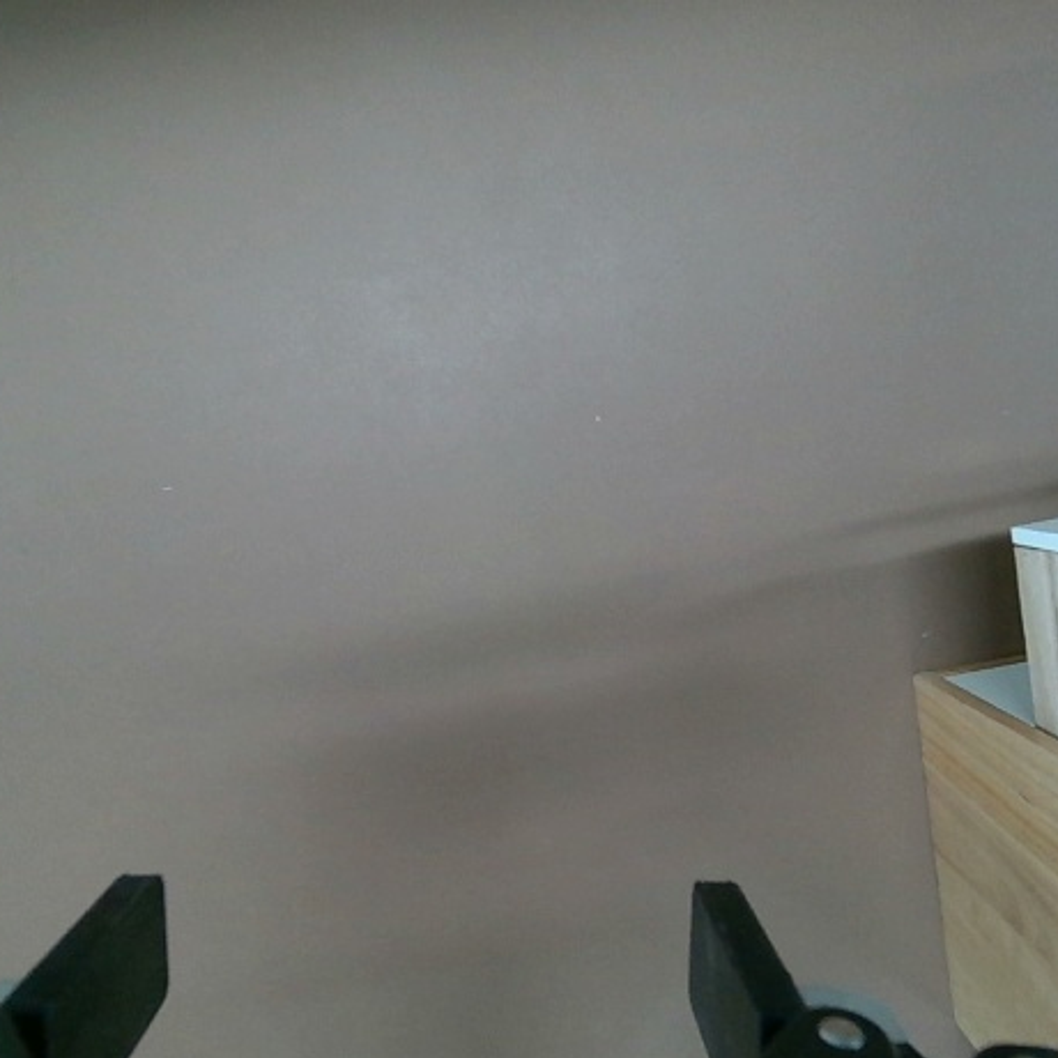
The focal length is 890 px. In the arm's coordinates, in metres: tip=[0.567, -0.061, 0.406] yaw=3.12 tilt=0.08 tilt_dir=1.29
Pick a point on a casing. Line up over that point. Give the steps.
Casing: at (1056, 854)
Spot straight below the gripper: (484, 553)
Gap right in the image ~ 0.289 m
Gap up in the image ~ -0.137 m
Image right, in the arm's axes = (cos(yaw), sin(yaw)) = (cos(3.12), sin(3.12)) = (-1.000, 0.022)
Image up, in the arm's axes = (-sin(yaw), cos(yaw)) = (-0.022, -1.000)
Move = gap right * image right + gap up * image up = 0.289 * (-1.000, 0.022) + (-0.137) * (-0.022, -1.000) = (-0.286, 0.143) m
Target = tip + move = (0.567, -0.061) + (-0.286, 0.143) = (0.281, 0.082) m
Distance to move = sqrt((-0.286)**2 + 0.143**2) = 0.320 m
Already lined up (within 0.02 m)? 0.320 >= 0.02, so no
